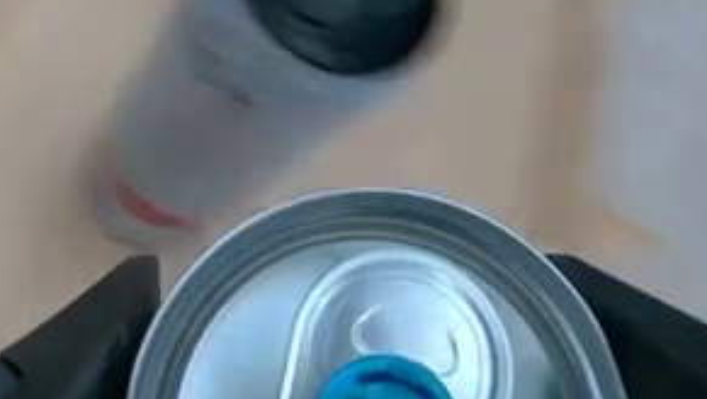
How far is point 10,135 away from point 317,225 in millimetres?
232

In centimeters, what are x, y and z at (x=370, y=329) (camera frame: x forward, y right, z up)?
(8.2, 0.1, -1.3)

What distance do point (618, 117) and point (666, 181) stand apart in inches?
1.64

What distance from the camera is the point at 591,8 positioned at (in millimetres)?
440

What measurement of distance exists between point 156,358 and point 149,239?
0.210 metres

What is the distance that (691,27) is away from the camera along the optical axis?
476 millimetres

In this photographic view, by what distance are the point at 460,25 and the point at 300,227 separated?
12.89 inches

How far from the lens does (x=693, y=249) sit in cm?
42.3

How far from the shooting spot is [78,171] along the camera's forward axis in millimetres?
287

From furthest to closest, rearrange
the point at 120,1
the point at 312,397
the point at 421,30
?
the point at 120,1, the point at 421,30, the point at 312,397

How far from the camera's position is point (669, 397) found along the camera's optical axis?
0.088 meters

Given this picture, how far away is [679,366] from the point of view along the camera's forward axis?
85mm

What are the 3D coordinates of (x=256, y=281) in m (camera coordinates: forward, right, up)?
(0.082, -0.010, -0.008)

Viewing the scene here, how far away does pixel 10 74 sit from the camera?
0.935 ft

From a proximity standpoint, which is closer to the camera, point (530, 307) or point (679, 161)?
point (530, 307)

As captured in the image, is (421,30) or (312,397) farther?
(421,30)

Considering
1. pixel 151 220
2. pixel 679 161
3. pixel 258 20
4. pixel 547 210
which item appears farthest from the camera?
pixel 679 161

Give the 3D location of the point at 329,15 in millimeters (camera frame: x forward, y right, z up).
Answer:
(170, -6, 39)

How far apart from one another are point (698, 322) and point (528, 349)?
2.2 centimetres

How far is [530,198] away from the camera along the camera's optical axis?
0.382 metres

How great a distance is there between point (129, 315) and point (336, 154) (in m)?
0.254

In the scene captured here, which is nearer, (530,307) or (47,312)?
(530,307)

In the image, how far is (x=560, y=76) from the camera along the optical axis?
1.360 feet
